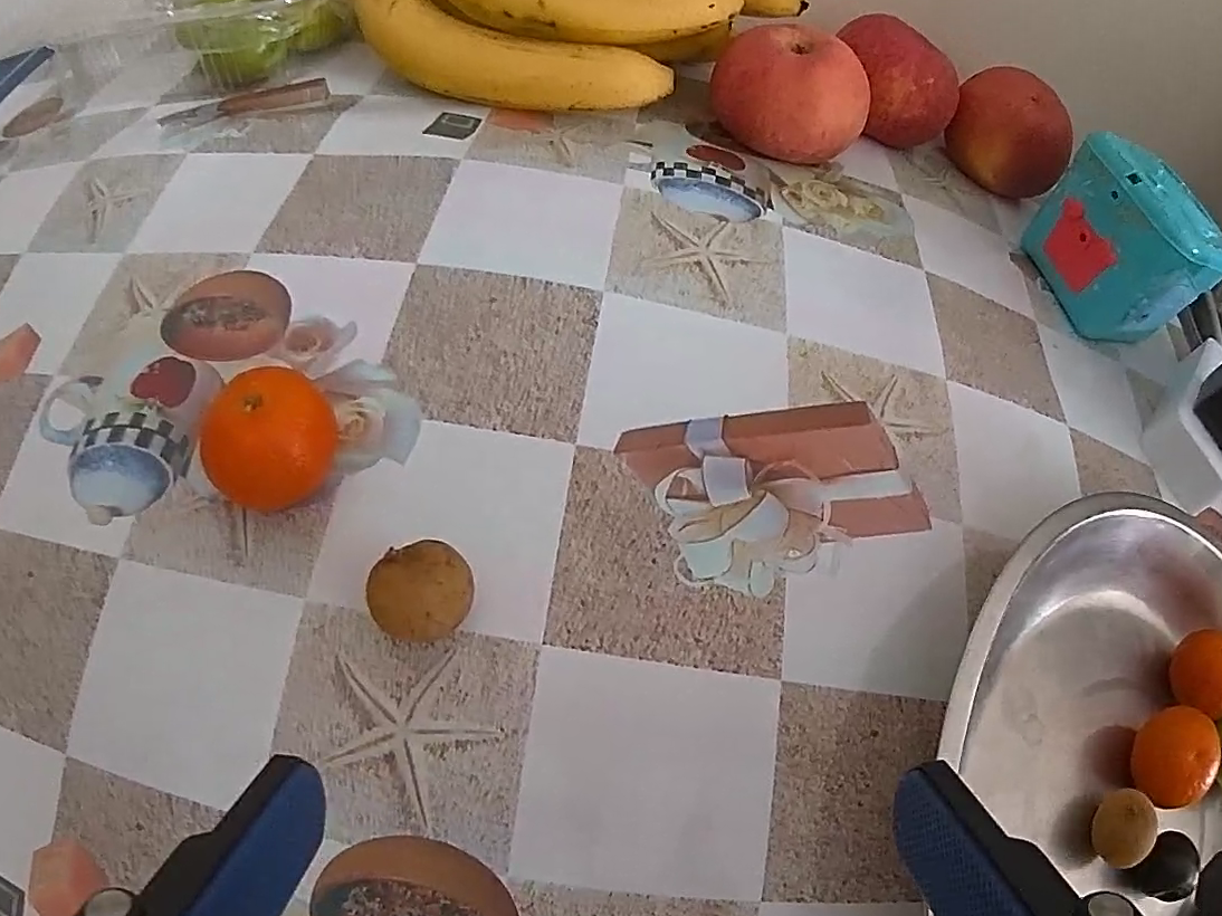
To put the metal bowl at pixel (x=1084, y=618) at the image centre by sliding the object itself, should it move left or right? Format: JSON
Answer:
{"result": "left"}
If rows were numbered upward starting from the bottom edge, which of the small brown fruit at pixel (x=420, y=587) or the orange at pixel (x=270, y=426) would be in a lower-numbered row? Format: JSON
Answer:
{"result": "the small brown fruit"}
Suppose the gripper picks items starting from the bottom of the frame and working up. Which of the small brown fruit at pixel (x=420, y=587) or the orange at pixel (x=270, y=426) does it pick second? Format: JSON
Answer:
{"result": "the orange"}
